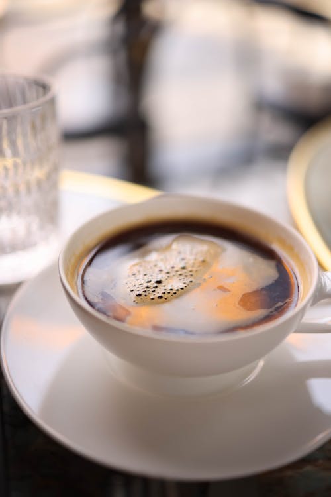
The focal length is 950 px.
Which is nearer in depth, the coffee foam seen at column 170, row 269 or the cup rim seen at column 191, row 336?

cup rim

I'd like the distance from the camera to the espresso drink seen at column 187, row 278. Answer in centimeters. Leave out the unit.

37.1

